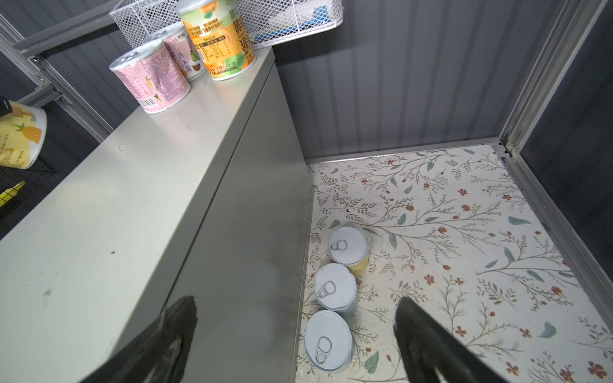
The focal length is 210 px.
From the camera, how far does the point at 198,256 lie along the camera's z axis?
0.17 meters

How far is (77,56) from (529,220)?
1.11m

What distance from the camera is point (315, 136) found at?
2.135 ft

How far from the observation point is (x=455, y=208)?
1.517ft

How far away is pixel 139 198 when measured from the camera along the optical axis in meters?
0.19

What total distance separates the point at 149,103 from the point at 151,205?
19.1cm

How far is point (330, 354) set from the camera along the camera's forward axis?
1.045 feet

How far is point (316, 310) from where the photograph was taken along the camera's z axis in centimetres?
41.4

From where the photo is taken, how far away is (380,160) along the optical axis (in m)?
0.60

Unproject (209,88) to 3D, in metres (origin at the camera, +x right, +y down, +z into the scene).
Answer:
(-0.122, -0.130, 0.306)

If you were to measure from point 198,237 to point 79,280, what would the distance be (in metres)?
0.08

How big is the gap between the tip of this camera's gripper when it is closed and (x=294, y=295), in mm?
326

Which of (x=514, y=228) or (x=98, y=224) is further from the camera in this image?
(x=514, y=228)

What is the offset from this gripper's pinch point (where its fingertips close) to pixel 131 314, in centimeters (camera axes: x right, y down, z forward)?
(-8.9, 1.6, 2.4)

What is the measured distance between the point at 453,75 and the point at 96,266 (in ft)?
2.15

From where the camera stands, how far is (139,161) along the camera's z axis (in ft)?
0.75

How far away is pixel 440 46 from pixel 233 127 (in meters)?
0.48

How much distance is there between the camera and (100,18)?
1.568 feet

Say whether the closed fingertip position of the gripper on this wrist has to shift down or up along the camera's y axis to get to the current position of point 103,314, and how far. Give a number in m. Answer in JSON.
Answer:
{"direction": "down", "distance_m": 0.019}

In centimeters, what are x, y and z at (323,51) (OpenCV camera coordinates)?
(6.3, -28.3, 48.0)

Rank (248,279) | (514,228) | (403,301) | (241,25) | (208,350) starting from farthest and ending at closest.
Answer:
1. (514,228)
2. (241,25)
3. (248,279)
4. (208,350)
5. (403,301)

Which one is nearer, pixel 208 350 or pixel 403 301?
pixel 403 301

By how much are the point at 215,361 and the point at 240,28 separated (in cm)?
35.0

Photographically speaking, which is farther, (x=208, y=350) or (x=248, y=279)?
(x=248, y=279)

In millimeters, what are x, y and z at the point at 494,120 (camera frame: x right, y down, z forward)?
(500, -156, 538)

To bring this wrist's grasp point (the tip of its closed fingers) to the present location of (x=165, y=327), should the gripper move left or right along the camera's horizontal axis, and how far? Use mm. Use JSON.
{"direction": "left", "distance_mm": 44}

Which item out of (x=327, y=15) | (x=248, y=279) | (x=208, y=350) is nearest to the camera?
(x=208, y=350)
